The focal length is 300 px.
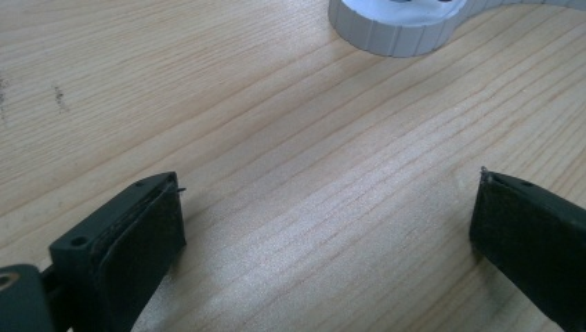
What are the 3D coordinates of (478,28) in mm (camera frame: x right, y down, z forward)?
(85, -63, 136)

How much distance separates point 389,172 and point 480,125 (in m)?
0.042

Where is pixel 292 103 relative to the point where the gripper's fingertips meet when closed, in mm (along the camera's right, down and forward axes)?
(-10, -32, 5)

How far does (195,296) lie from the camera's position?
0.087 m

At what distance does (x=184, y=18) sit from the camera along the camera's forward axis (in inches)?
5.59

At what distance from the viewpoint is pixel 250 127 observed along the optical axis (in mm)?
114

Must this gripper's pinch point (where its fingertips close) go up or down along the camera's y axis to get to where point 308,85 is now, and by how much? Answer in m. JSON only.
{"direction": "up", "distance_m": 0.041}

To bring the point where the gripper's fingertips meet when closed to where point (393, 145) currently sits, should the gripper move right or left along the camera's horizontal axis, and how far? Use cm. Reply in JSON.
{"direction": "right", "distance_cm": 2.7}

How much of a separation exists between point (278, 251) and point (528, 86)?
0.119 metres

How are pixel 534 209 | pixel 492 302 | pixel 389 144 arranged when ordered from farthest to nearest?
pixel 389 144
pixel 492 302
pixel 534 209

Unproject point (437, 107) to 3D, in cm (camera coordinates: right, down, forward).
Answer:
(5.6, -2.3, 11.7)

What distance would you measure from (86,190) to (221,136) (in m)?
0.050

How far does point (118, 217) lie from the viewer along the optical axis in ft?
0.198

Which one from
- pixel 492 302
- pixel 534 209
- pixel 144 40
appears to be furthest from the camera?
pixel 144 40

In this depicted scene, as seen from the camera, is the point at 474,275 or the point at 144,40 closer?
the point at 474,275

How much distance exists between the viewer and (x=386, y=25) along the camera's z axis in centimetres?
11.8

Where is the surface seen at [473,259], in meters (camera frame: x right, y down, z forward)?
(0.055, 0.028, 0.091)

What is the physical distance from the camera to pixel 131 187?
0.073 meters

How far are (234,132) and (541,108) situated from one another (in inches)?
4.68

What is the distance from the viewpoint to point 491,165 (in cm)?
10.5

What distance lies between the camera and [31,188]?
10.3 cm

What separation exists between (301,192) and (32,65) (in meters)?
0.131

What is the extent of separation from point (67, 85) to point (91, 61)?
15 mm

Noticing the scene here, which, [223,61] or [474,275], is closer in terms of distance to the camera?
[474,275]

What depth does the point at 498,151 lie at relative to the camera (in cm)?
10.7

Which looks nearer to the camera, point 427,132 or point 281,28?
point 427,132

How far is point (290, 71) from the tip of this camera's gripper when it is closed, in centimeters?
5.0
